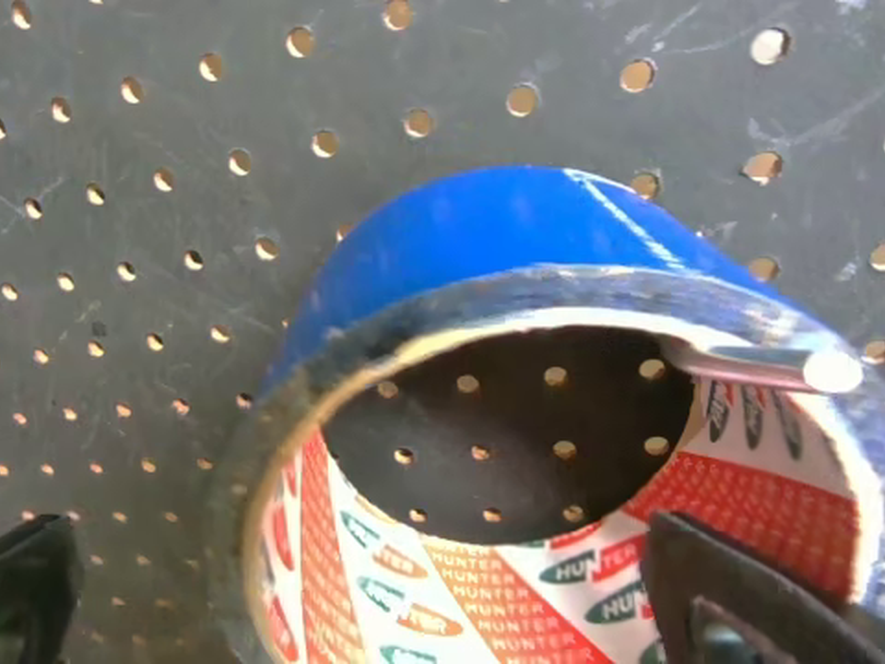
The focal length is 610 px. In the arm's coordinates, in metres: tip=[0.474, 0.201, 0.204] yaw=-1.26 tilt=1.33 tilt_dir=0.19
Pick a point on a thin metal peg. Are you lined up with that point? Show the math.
Thin metal peg: pixel (762, 366)
Where the gripper would land if it went straight down: (363, 523)
Offset right in the image ≈ 0.024 m
Offset up in the image ≈ 0.000 m
Image right, in the arm's axes = (cos(yaw), sin(yaw)) = (cos(-1.26), sin(-1.26)) = (0.306, -0.952)
Image up, in the arm's axes = (-sin(yaw), cos(yaw)) = (0.952, 0.306)
Move = offset right × image right + offset up × image up = 0.024 × (0.306, -0.952) + 0.000 × (0.952, 0.306) = (0.007, -0.023) m
New position = tip + move = (0.474, 0.201) + (0.007, -0.023) = (0.481, 0.178) m
Distance to move = √(0.007² + (-0.023)²) = 0.024 m
Lined up (within 0.02 m)? 0.024 ≥ 0.02, so no
